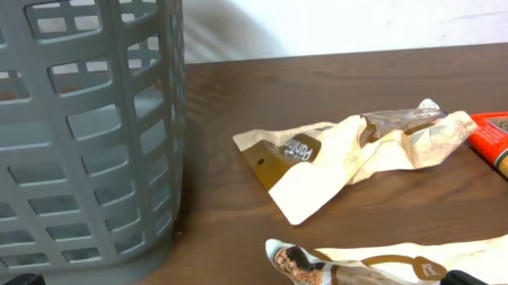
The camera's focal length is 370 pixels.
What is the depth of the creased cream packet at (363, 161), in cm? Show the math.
True span: about 17.9 cm
Endpoints: (259, 180), (458, 144)
Apparent span = sqrt((458 - 259)^2 + (180 - 144)^2) = 202 px
Distance = focal length * true span / apparent span = 370 * 17.9 / 202 = 32.8 cm
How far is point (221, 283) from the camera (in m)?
0.260
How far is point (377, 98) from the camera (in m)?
0.470
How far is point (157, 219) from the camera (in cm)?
23.3
